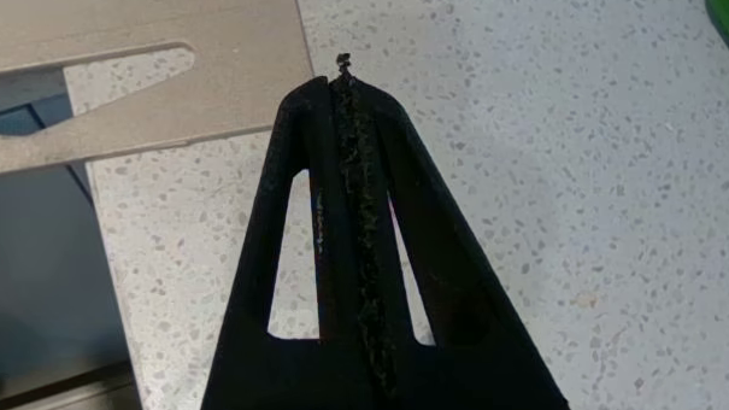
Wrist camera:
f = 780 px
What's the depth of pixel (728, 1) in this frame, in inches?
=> Around 13.8in.
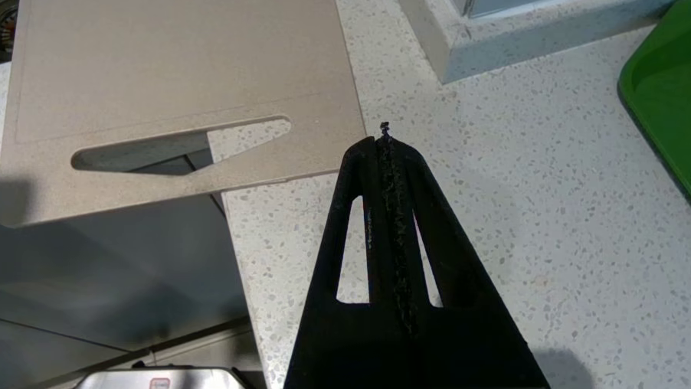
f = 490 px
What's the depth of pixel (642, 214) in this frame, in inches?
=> Around 12.2in.
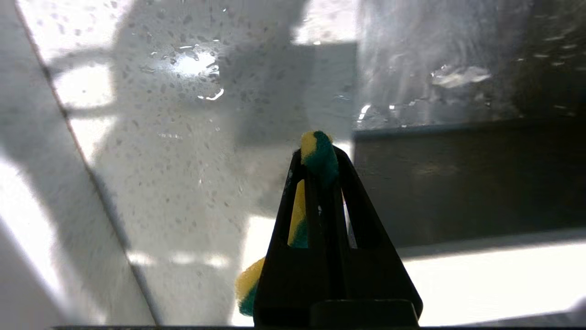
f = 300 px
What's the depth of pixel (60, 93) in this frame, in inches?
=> Around 6.1in.
